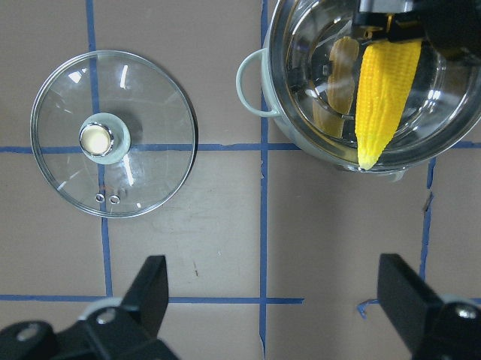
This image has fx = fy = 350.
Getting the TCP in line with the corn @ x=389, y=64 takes 0.10 m to the right and 0.10 m up.
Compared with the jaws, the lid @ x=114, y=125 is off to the left.
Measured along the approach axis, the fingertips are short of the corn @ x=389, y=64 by 0.16 m.
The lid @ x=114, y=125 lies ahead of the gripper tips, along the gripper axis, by 0.31 m.
